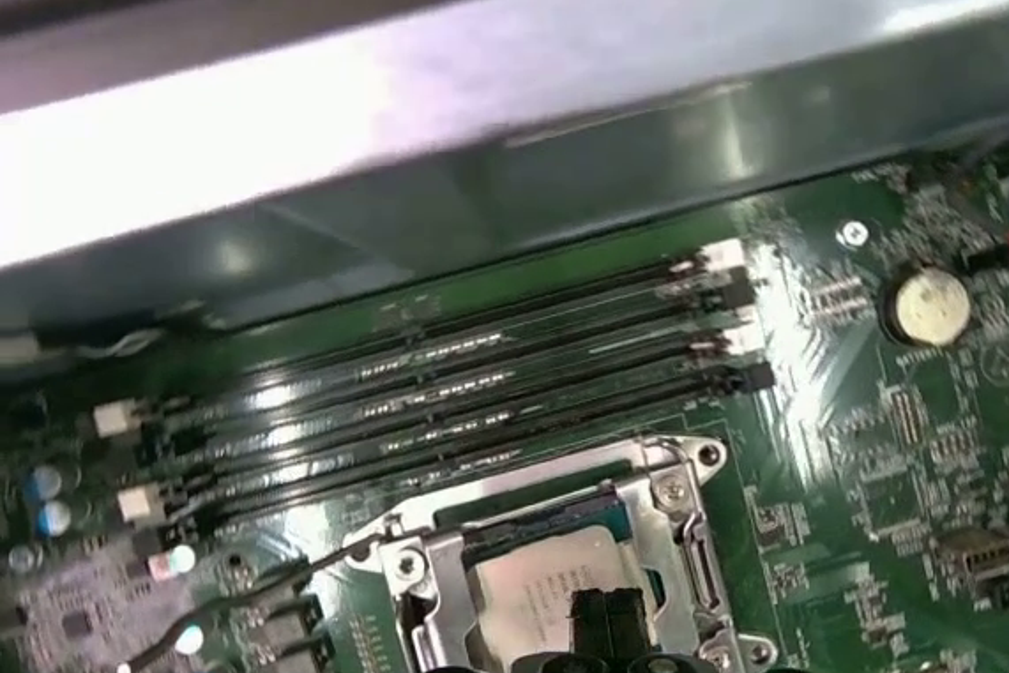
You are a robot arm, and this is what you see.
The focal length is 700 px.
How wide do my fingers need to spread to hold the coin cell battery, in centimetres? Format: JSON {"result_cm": 2.4}
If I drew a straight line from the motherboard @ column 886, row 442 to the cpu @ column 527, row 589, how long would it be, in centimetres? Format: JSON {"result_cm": 10.4}
